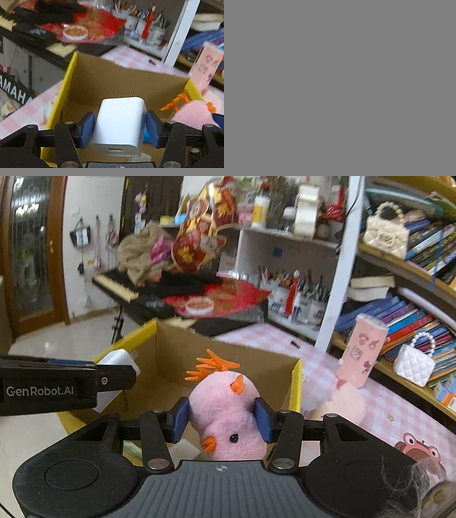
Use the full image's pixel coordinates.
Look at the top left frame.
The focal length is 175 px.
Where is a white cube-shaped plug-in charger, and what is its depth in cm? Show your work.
Position in the image: (121, 124)
Endpoints: (95, 123), (143, 129)
Apparent size = sqrt((143 - 95)^2 + (129 - 123)^2) = 48 px
Physical size: about 3.9 cm
Depth = focal length * physical size / apparent size = 175 * 3.9 / 48 = 14.2 cm
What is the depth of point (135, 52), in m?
0.69
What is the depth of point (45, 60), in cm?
51.2
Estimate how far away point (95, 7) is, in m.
0.76
